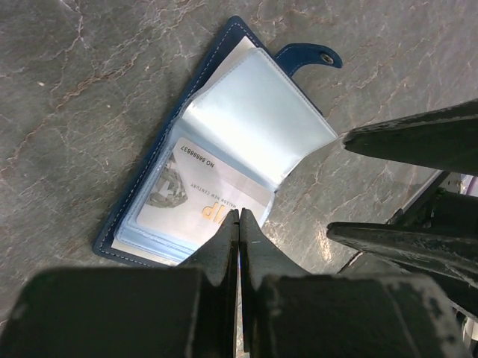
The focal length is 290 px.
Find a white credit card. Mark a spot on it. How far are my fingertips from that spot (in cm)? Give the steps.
Where the fingertips would meet: pixel (239, 218), depth ~ 14.9 cm
White credit card: pixel (196, 189), depth ~ 17.6 cm
Ahead = object depth - fingertip depth = 17.6 - 14.9 = 2.7 cm
Right of the fingertips ~ -2.6 cm
Down from the fingertips ~ -1.4 cm
Distance = sqrt(ahead**2 + right**2 + down**2) = sqrt(2.7**2 + (-2.6)**2 + (-1.4)**2) = 4.0 cm
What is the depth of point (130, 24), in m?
0.148
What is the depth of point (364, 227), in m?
0.108
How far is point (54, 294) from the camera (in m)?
0.032
